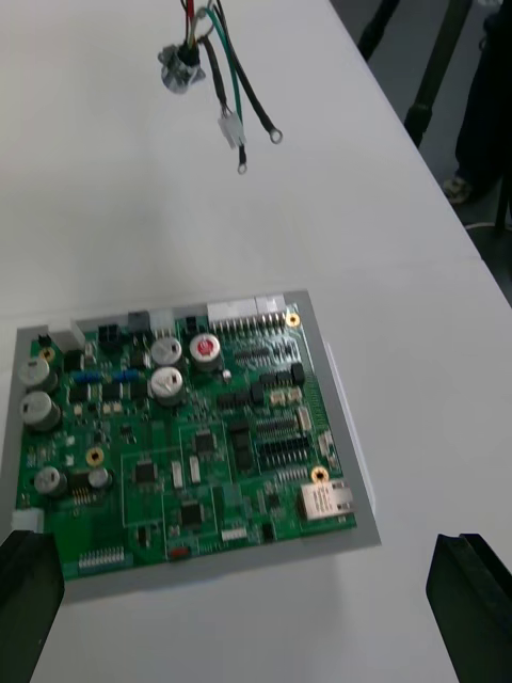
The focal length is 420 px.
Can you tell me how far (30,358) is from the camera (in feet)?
0.85

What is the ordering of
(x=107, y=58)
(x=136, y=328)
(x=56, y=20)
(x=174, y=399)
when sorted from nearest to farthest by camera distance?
(x=174, y=399)
(x=136, y=328)
(x=107, y=58)
(x=56, y=20)

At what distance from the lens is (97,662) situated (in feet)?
0.99

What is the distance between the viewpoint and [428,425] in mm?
392

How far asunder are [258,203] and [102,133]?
0.28 meters

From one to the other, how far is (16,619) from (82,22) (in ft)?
3.41

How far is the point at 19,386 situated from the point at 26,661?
0.20 meters

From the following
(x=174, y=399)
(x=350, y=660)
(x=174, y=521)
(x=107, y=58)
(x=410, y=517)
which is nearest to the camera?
(x=174, y=521)

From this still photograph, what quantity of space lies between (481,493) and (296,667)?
205 millimetres

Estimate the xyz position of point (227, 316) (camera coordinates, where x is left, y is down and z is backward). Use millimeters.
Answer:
(14, -17, -267)

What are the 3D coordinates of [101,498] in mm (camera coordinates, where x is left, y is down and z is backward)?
(78, 82, -220)

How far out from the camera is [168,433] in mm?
237

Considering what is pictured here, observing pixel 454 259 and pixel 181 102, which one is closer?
pixel 454 259

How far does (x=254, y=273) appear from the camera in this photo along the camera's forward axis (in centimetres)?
49.2

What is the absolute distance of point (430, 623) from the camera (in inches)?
12.18

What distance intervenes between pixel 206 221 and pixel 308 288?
16.4 cm

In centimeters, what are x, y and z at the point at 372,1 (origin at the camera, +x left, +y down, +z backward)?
(-70.7, -196.5, -238.8)

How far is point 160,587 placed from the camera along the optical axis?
0.20m

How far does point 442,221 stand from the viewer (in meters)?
0.53

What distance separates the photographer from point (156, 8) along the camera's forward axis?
0.84m

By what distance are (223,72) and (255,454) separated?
2.392 feet

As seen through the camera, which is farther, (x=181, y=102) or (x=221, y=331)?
(x=181, y=102)
